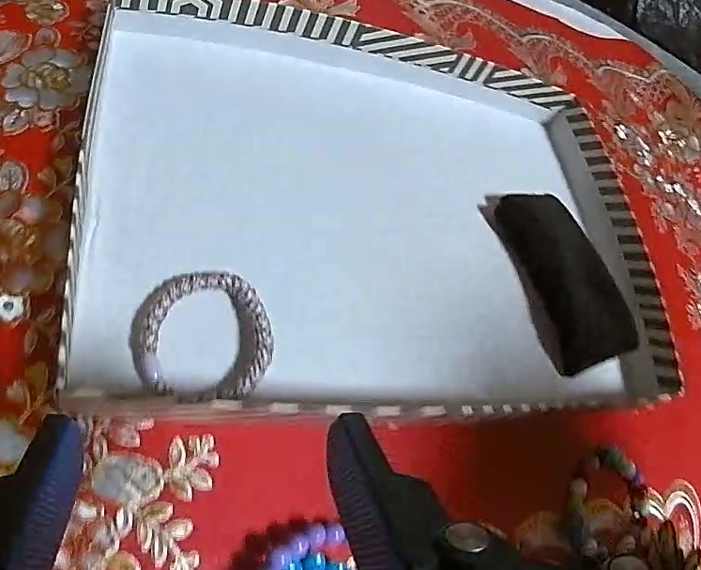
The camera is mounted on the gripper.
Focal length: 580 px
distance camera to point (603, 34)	23 in
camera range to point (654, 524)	12 in
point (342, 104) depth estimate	13 in
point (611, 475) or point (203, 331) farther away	Point (611, 475)
